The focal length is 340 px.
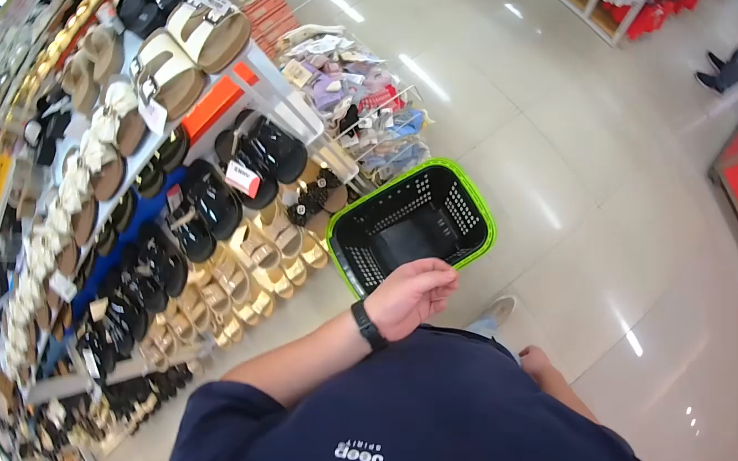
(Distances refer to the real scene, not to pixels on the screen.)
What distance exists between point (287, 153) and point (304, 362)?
0.474 m

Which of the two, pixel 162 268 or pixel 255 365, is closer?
pixel 255 365

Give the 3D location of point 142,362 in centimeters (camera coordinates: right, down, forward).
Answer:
(-111.8, 60.7, 129.5)

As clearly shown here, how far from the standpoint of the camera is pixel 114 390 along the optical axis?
4.225 feet

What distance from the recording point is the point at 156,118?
40.4 cm

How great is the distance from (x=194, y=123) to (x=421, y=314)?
679 millimetres

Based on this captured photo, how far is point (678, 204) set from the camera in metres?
1.785

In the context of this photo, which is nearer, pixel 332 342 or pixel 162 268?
pixel 332 342

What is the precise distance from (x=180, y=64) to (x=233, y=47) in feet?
0.281

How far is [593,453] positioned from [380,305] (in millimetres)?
295

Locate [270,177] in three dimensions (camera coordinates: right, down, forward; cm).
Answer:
(-21.7, -11.7, 72.2)

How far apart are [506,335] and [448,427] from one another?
1.360m

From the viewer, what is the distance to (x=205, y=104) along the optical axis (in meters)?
0.725

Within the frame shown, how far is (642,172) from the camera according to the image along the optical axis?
173.8 cm

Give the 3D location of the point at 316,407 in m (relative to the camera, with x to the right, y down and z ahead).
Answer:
(-0.053, 0.166, 0.290)

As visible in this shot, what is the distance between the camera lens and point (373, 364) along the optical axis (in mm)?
407

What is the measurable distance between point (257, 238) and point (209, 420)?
0.875 metres

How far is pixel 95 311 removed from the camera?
0.816 meters

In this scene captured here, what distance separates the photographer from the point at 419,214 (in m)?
1.651

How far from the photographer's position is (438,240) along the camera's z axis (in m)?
1.654
